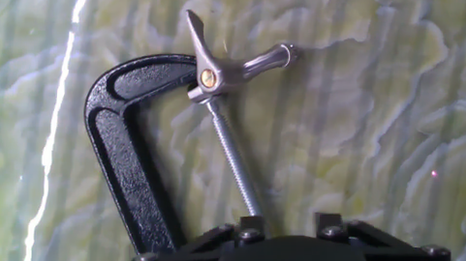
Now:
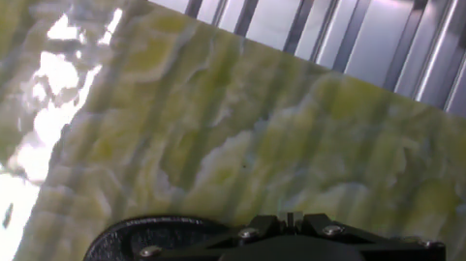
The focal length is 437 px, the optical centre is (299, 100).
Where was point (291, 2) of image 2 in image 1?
out of view
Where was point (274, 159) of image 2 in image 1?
[234, 1]
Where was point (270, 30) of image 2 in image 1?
out of view
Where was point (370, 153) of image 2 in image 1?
out of view
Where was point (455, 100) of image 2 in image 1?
out of view
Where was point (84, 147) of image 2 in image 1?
[89, 19]
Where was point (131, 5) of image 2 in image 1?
out of view
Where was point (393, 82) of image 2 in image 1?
out of view
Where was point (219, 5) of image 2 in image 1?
out of view
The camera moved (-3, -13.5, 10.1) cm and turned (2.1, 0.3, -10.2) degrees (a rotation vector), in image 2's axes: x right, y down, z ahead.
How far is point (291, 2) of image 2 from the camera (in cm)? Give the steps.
Same point in image 1: out of view, so can't triangulate
Depth by eye ≈ 33.0 cm
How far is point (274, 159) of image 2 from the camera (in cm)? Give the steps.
Same point in image 1: (234, 1)
Lens distortion: small
Corrected for the turn = (234, 1) rotated by (-2.1, -0.3, 10.2) degrees = (249, 8)
Disparity in y = 8 - 159 = -151 px
Pixels from centre = 8 - 100 = -92 px
Depth = (focal length · move down - pixels from centre · move ahead) / disparity = (437 · (-13.5) - (-92) · 10.1) / (-151) = (-5899.5 - (-929.2)) / (-151) = -4970.3 / (-151) = 32.9 cm
